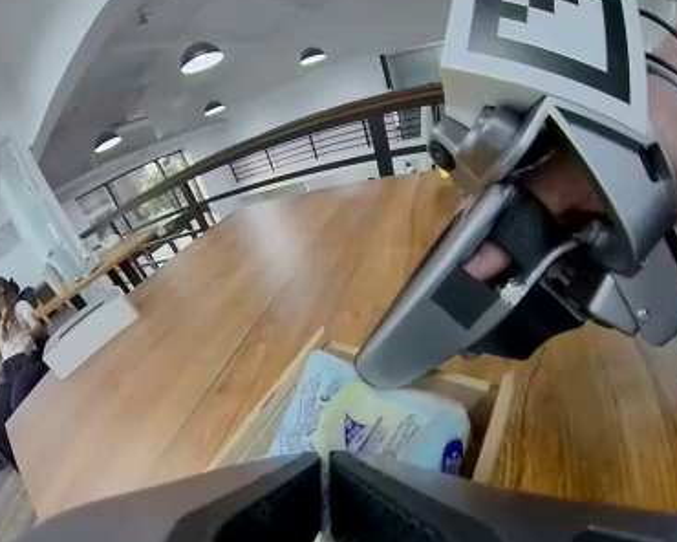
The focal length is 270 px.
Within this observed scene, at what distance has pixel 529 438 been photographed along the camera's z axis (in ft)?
0.48

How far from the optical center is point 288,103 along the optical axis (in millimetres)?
5766

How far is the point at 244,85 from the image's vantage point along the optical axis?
5.31m

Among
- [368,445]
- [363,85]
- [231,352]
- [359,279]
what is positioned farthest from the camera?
[363,85]

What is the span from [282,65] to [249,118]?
1329 millimetres

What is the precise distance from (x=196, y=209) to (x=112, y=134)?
14.462 ft

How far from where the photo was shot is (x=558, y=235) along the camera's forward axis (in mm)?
82

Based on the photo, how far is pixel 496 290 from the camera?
0.293 feet

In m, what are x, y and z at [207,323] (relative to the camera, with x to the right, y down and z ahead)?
(-0.199, 0.075, 0.389)

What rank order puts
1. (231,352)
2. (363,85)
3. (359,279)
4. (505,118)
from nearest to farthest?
1. (505,118)
2. (231,352)
3. (359,279)
4. (363,85)

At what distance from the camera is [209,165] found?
4.722 ft

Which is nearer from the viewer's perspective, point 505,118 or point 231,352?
point 505,118

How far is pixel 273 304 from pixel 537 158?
13.84 inches

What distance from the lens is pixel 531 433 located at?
149 millimetres

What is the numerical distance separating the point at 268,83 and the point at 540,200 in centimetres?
684.7

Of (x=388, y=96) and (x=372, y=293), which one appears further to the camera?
(x=388, y=96)

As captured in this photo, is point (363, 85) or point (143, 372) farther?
point (363, 85)

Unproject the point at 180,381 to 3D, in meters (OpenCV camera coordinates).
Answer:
(-0.196, 0.132, 0.292)

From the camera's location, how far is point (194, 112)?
530.7 cm

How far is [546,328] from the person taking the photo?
0.12 meters

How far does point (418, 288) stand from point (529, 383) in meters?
0.17

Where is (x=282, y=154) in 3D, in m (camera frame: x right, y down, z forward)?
(-1.251, -2.706, 6.236)

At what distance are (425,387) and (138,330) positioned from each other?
525mm
